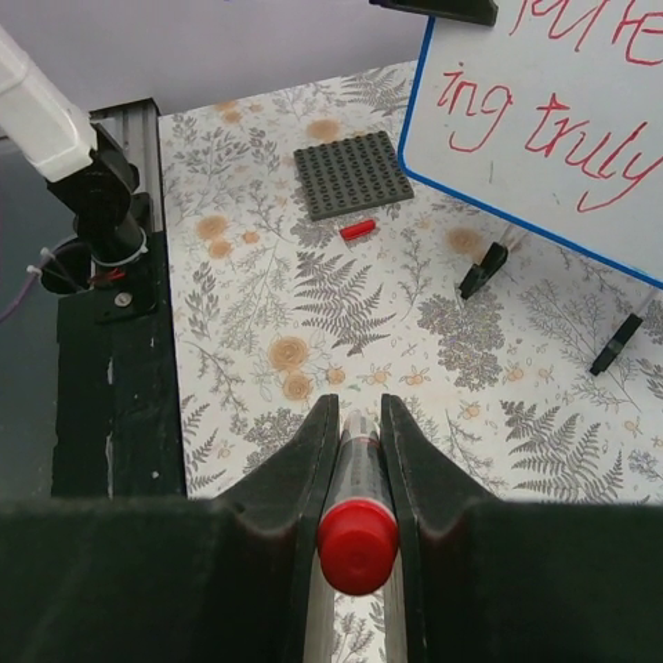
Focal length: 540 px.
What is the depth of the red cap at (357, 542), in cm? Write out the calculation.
True size ≈ 1.2 cm
Edges: (357, 499), (357, 594)
Size in the image = 594 − 499 = 95 px
Distance from the camera = focal length × true size / size in the image = 540 × 1.2 / 95 = 6.8 cm
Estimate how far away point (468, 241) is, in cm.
61.9
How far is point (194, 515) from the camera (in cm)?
3.7
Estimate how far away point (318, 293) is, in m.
0.594
